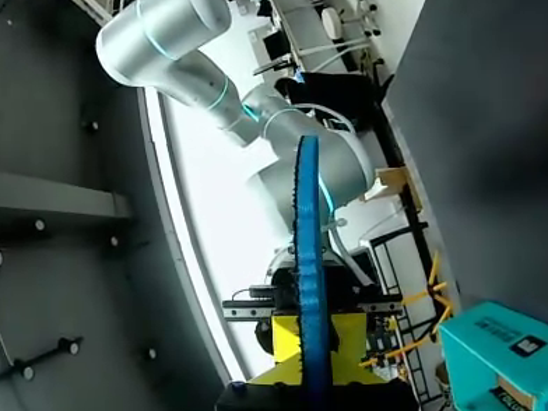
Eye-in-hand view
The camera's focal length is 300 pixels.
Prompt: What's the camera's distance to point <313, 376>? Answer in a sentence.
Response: The estimated depth of point <313, 376> from the camera is 67 mm.

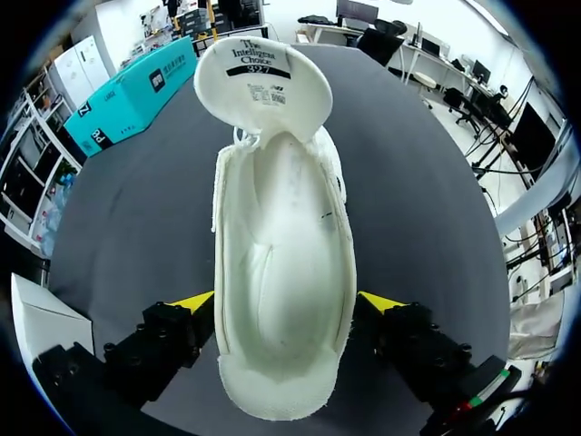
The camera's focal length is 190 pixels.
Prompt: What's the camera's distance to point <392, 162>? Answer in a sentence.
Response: The estimated depth of point <392, 162> from the camera is 235 mm.

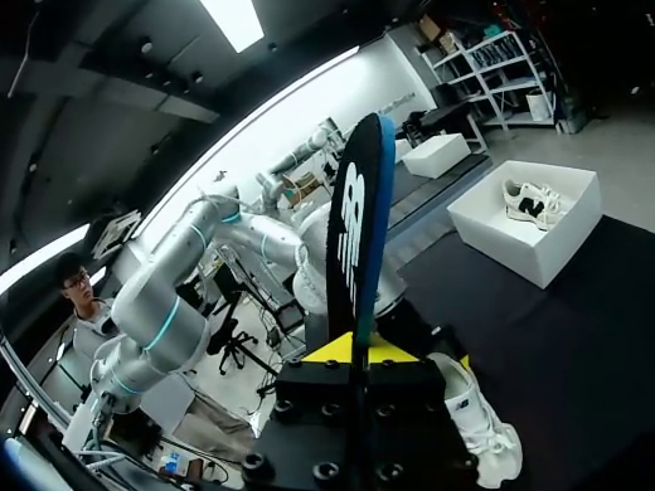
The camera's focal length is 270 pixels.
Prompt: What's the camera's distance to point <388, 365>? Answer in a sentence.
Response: The estimated depth of point <388, 365> from the camera is 83 mm.

